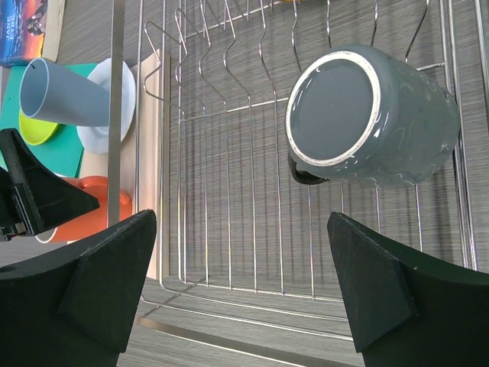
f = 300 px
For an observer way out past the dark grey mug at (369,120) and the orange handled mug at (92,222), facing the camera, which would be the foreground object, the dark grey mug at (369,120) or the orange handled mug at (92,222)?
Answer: the orange handled mug
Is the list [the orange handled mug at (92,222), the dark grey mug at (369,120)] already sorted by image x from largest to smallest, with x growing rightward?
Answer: no
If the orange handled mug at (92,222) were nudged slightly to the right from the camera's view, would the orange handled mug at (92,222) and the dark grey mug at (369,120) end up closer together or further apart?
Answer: closer together
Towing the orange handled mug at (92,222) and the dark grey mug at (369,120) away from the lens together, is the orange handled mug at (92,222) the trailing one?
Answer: no
